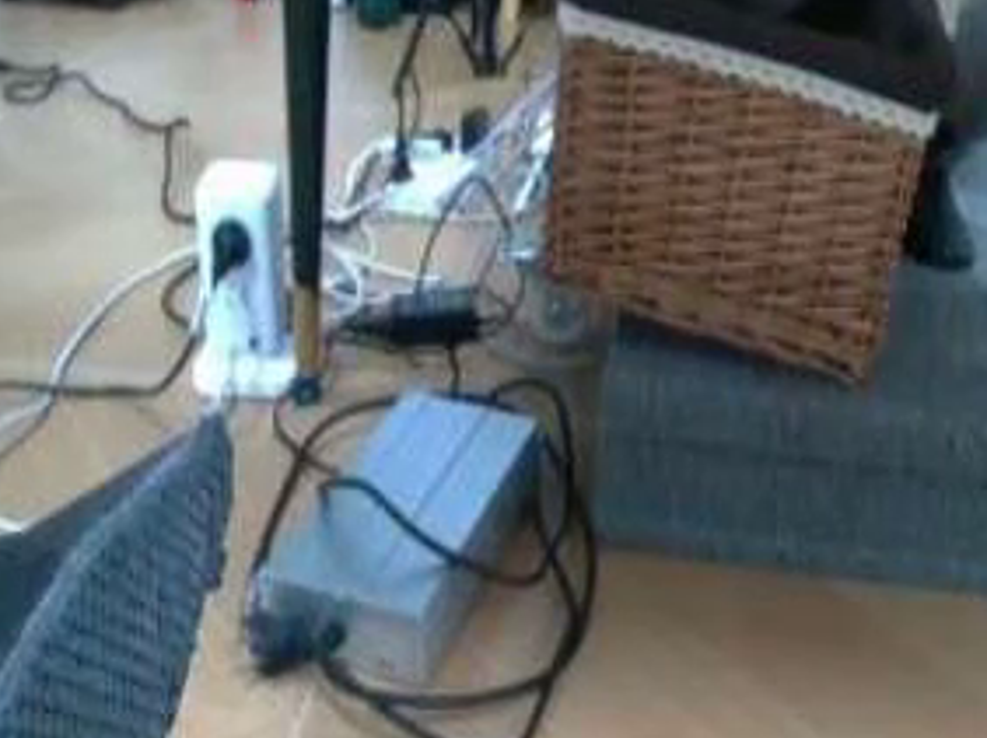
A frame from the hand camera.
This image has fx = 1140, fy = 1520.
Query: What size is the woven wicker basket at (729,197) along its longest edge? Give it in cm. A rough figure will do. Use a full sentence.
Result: The estimated length of the woven wicker basket at (729,197) is 28 centimeters.
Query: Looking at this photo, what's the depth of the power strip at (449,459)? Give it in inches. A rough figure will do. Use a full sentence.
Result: Seen from the camera, the power strip at (449,459) lies at a depth of 38 inches.
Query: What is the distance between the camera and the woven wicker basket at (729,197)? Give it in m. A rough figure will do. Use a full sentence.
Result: From the lens, the woven wicker basket at (729,197) is about 0.91 meters away.
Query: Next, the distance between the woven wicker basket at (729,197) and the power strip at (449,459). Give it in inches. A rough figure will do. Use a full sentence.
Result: The Euclidean distance from the woven wicker basket at (729,197) to the power strip at (449,459) measures 11 inches.
